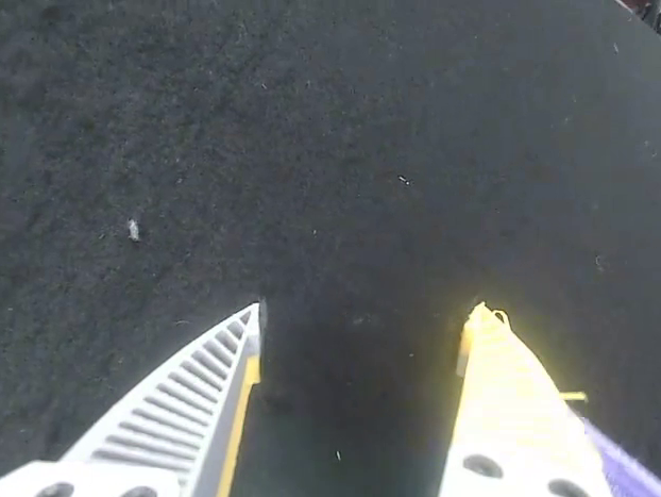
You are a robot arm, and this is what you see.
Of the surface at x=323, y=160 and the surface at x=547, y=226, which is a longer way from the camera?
surface at x=547, y=226
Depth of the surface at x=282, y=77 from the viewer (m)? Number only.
0.246
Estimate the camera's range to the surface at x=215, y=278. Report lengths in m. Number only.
0.215
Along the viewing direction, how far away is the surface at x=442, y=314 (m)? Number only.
0.249
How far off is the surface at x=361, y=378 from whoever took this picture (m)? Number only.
0.229
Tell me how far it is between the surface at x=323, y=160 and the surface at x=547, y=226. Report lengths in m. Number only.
0.137
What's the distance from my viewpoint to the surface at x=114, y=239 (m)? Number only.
0.204
